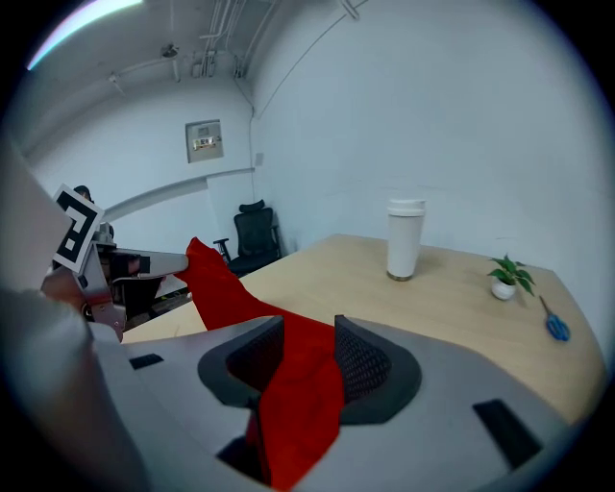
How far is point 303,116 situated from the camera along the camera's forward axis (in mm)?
896

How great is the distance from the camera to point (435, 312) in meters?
0.21

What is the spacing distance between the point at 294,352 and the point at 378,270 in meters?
0.31

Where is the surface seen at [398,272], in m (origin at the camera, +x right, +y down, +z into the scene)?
(0.221, 0.065, 0.323)

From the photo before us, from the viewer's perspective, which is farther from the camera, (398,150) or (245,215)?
(245,215)

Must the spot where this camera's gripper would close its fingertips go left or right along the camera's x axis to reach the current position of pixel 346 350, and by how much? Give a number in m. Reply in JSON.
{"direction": "right", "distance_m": 0.033}

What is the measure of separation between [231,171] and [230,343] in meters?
2.12

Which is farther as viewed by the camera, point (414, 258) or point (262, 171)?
point (262, 171)

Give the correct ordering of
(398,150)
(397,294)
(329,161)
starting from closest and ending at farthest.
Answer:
(397,294), (398,150), (329,161)

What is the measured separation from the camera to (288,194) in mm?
1398

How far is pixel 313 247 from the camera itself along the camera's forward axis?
0.63m

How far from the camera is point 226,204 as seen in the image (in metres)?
1.72

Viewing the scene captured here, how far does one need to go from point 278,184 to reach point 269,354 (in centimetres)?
164.5

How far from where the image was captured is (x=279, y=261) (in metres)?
0.54

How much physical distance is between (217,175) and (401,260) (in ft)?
6.84

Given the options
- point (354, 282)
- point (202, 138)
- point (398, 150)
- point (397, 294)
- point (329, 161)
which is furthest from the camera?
point (202, 138)

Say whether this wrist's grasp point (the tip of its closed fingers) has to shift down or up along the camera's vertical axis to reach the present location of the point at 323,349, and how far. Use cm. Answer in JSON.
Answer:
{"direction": "down", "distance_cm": 10.4}

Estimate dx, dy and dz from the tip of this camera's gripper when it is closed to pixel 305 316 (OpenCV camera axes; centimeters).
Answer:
(0.0, 9.0, 17.2)

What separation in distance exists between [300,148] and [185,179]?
1.44 meters

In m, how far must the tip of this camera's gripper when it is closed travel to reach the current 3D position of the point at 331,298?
0.23

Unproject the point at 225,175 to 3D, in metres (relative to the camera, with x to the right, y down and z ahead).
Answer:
(-1.071, -0.913, 1.626)

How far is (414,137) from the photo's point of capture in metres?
0.43

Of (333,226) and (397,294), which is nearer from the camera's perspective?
(397,294)

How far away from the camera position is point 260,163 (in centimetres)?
171.0

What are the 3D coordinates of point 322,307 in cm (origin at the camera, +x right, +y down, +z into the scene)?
(3.0, 13.0, 29.6)

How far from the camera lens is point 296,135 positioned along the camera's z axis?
1.03 m

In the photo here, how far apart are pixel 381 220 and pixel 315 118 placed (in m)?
0.82
